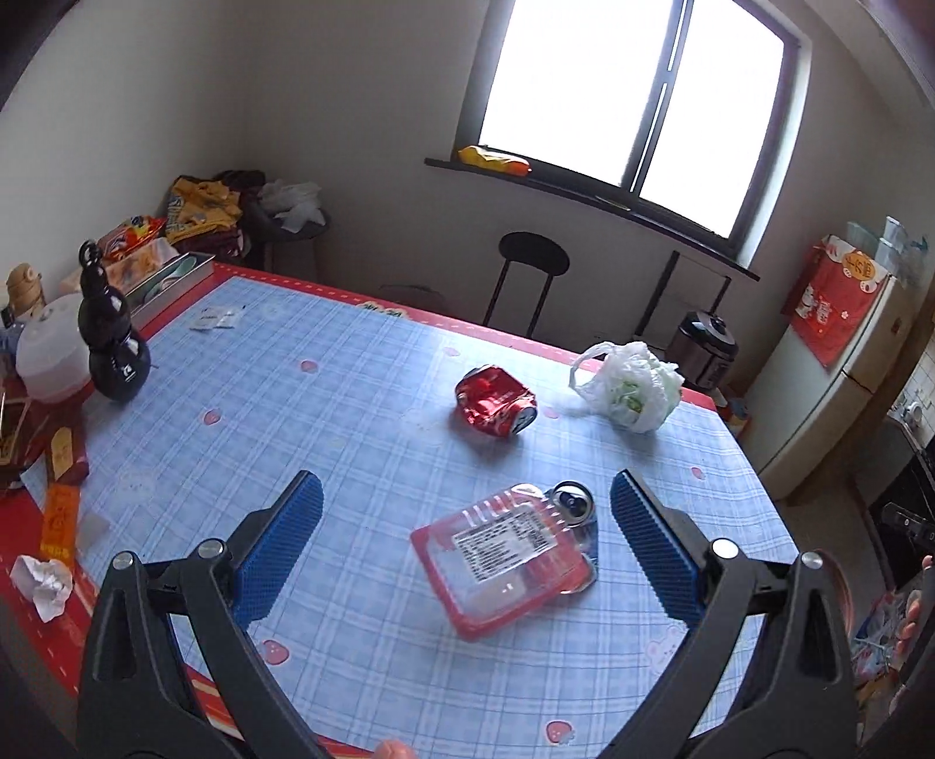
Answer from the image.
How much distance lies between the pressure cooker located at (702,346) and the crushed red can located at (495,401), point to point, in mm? 1080
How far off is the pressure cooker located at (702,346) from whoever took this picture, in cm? 113.4
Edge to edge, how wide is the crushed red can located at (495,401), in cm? 10.1
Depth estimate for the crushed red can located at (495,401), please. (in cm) 46.7
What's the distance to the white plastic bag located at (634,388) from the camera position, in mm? 509
